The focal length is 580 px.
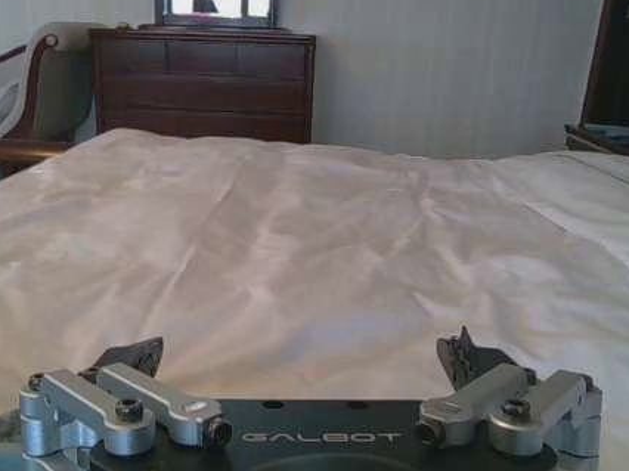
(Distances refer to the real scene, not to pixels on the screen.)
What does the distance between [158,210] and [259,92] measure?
2.130m

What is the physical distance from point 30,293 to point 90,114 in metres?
3.034

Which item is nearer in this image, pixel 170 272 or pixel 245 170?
pixel 170 272

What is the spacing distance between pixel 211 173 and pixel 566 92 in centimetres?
289.7

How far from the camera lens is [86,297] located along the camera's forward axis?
639mm

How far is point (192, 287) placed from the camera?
683 millimetres

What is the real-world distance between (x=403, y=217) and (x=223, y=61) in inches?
84.18

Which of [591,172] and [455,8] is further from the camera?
[455,8]

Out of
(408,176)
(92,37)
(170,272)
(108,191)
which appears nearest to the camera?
(170,272)

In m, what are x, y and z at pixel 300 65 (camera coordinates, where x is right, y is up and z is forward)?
(-0.073, 0.864, 2.905)

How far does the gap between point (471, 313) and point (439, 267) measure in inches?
5.51

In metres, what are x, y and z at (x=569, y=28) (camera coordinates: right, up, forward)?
(1.434, 1.172, 3.309)

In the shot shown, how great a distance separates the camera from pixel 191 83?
2932 mm

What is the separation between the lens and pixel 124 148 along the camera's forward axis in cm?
133.9

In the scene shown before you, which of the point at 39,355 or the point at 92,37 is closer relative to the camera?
the point at 39,355

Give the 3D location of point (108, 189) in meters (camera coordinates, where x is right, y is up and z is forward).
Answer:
(-0.392, 0.088, 1.072)

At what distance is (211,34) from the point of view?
2.861 meters

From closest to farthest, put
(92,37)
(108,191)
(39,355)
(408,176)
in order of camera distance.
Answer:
(39,355), (108,191), (408,176), (92,37)

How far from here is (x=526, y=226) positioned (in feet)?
3.354

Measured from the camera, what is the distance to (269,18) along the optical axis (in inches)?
127.65

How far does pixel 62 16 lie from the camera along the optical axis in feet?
10.759

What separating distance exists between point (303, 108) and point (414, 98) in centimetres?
81.8

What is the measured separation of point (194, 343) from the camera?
0.585 m
